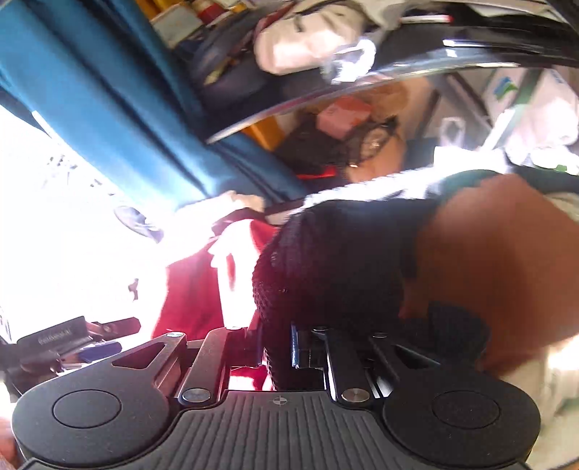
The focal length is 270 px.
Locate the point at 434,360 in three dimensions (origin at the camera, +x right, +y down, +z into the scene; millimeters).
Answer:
(46, 31, 65)

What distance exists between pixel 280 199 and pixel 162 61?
43.2cm

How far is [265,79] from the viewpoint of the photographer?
0.458 m

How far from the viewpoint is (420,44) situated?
0.276m

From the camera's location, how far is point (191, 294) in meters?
0.399

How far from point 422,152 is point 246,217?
2.324 ft

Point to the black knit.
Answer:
[333,260]

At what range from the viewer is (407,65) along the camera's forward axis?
10.63 inches

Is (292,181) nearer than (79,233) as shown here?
Yes

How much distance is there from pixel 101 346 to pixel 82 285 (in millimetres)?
1772

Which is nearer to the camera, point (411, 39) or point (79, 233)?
point (411, 39)

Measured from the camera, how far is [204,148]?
51.1 centimetres

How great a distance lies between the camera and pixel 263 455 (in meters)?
0.039

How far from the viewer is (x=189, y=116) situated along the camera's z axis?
1.564ft

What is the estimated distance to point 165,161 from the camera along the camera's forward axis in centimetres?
49.2

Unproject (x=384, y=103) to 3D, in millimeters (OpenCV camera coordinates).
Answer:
(336, -462, 699)

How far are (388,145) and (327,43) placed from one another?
451mm
